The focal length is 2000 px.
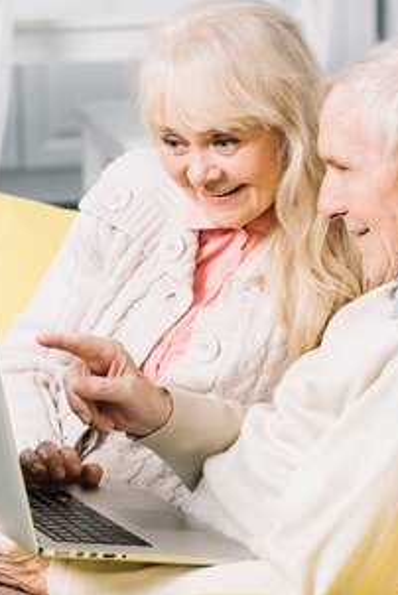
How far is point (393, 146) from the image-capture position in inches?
72.5

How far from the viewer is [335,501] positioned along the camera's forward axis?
1.75m

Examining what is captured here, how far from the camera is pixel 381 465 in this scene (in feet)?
5.66

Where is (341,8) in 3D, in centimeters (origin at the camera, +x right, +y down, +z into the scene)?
(40, -80, 550)

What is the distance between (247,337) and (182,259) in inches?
5.4

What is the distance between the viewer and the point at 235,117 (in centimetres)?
217

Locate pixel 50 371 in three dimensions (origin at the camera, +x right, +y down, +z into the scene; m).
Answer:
(-0.17, 0.08, 2.31)

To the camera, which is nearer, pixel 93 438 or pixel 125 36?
pixel 93 438

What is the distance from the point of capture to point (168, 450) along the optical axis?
6.80 feet

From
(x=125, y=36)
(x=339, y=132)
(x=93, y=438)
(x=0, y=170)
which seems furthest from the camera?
(x=0, y=170)

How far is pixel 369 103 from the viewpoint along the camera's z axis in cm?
186

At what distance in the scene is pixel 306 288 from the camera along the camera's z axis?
216 centimetres

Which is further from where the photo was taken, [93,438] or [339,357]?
[93,438]

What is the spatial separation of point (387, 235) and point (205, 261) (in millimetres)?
432

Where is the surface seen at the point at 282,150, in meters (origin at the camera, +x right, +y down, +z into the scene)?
(0.09, -0.16, 2.20)

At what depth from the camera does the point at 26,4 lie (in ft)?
13.3

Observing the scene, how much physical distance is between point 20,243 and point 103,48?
1274mm

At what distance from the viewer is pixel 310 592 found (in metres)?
1.77

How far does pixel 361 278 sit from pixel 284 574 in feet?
1.66

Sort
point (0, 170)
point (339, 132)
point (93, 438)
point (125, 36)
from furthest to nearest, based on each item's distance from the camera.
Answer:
point (0, 170) > point (125, 36) > point (93, 438) > point (339, 132)

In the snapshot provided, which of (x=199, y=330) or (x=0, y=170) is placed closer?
(x=199, y=330)

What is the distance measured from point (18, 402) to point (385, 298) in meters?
0.50

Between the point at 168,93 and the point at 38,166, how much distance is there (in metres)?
3.31
